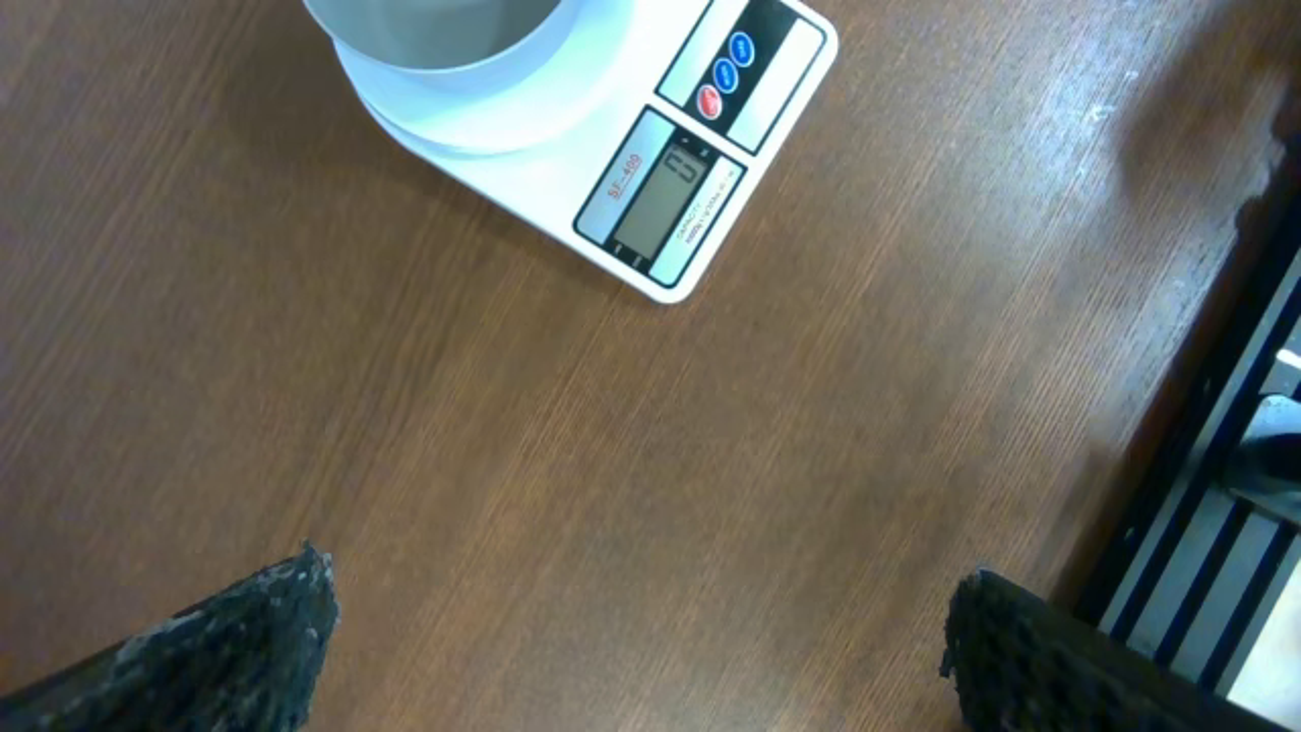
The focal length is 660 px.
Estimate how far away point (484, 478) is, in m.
0.322
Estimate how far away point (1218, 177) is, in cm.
30.8
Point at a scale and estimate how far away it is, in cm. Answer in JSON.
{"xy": [621, 145], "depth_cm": 30.3}
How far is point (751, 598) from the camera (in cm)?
31.2
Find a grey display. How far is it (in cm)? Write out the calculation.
Location: (679, 171)
Opposite edges: (631, 248), (690, 155)
Size in pixels = √((690 − 631)² + (248 − 155)²) = 110 px
Real size ≈ 5.1 cm
Distance from the camera = focal length × real size ÷ size in pixels = 660 × 5.1 ÷ 110 = 30.6 cm
